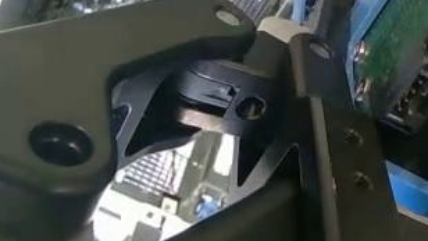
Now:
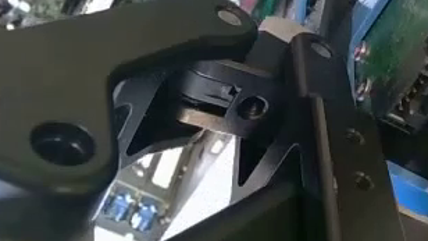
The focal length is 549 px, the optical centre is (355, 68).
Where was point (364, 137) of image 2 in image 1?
on the gripper
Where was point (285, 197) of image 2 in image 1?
on the gripper
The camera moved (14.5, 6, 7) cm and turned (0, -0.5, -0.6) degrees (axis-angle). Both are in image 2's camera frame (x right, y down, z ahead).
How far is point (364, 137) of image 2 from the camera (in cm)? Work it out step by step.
Same point in image 1: it moves with the camera, so can't triangulate
Estimated depth ≈ 9.0 cm
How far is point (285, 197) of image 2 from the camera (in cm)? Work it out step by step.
Same point in image 1: it moves with the camera, so can't triangulate
Estimated depth ≈ 8.0 cm
